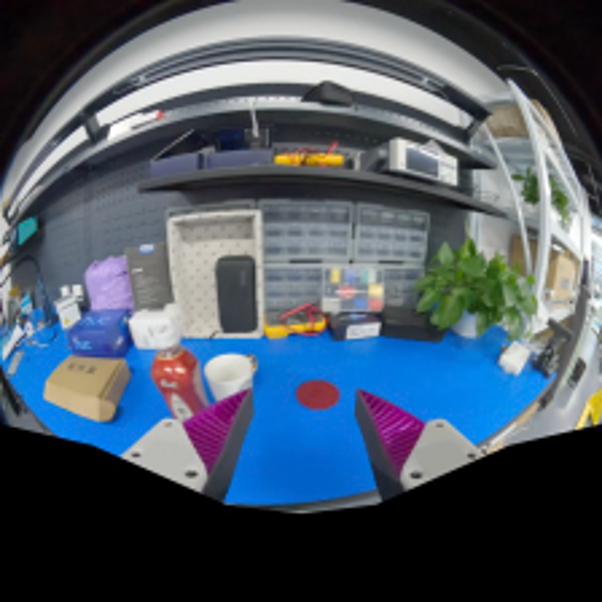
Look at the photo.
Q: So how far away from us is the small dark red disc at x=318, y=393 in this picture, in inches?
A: It's 18 inches away.
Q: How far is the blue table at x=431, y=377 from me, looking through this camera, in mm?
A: Estimated at 490 millimetres.
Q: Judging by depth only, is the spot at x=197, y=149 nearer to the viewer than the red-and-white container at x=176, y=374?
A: No
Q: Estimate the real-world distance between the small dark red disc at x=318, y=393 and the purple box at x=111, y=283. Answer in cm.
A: approx 70 centimetres
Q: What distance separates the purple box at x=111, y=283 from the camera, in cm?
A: 56 centimetres, roughly.
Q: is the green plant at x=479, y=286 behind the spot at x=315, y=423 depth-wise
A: Yes
